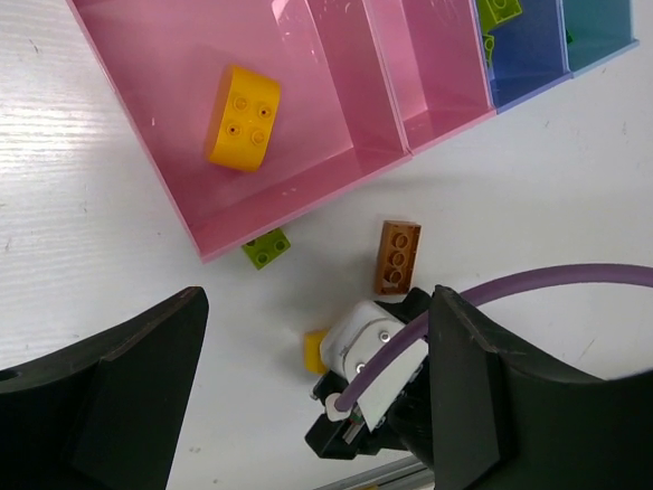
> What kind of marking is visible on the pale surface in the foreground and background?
Small scuffs and scratches
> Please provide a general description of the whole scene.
Open pink, blue and teal containers stand side by side on a pale surface, with toy building bricks in and around them. Two black gripper fingers extend in from the bottom of the view. A device with white and black parts and a purple cable is near the right-hand finger.
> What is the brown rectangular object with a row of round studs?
It is a toy building brick.
> Camera-to-orange-yellow brick at x=245, y=116 range (metres)?
0.268
> What's the distance to the lime brick at x=267, y=247 from the camera position (metres)?
0.320
> I'm wondering how far the orange-yellow brick at x=245, y=116 is from the surface at x=302, y=116. I need it in metres.
0.066
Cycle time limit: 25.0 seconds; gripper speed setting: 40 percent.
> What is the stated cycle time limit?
The stated cycle time limit is 25.0 seconds.
